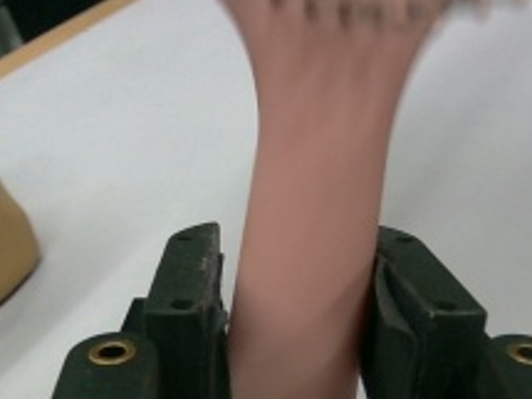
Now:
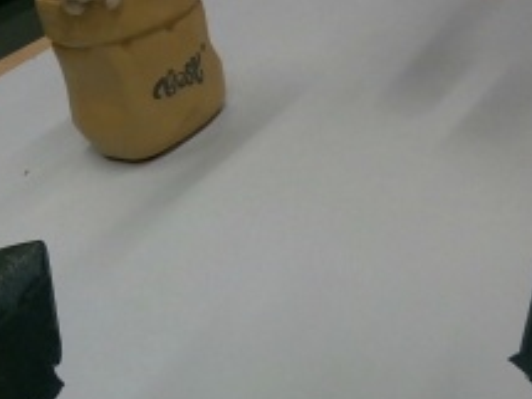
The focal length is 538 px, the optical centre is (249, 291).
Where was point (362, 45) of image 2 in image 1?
[227, 167]
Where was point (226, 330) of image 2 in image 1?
out of view
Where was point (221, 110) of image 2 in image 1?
[33, 271]
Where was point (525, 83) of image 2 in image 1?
hidden
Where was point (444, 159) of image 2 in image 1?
hidden
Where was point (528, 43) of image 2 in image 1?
[423, 177]
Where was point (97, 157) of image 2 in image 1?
out of view
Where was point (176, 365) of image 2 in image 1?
out of view
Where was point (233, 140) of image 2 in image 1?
[35, 327]
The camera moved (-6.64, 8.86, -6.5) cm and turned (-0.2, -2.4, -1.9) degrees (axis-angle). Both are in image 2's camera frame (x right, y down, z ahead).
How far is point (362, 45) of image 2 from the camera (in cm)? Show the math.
Match in image 1: (227, 167)
Lens distortion: small
Without the rotation = (227, 167) rotated by (0.2, 2.4, 1.9) degrees = (254, 165)
Disparity in y = 165 - 45 = 120 px
Pixels from centre = 165 - 291 = -126 px
Depth = (focal length * move down - pixels from centre * move ahead) / disparity = (538 * 8.86 - (-126) * (-6.5)) / 120 = (4766.68 - 819) / 120 = 3947.68 / 120 = 32.9 cm
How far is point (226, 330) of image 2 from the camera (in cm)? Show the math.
Match in image 1: out of view, so can't triangulate
Depth ≈ 18.8 cm
